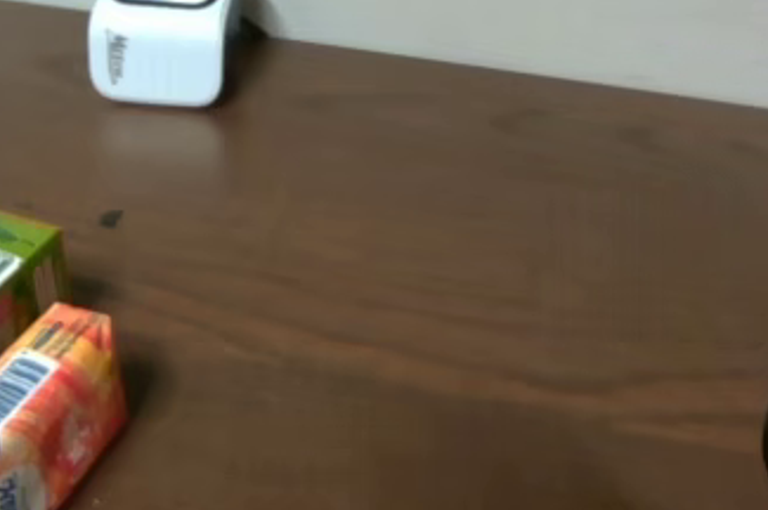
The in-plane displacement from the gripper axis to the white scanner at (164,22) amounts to 13.2 cm to the left and 5.1 cm down.
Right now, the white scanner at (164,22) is 42.8 cm from the gripper tips.
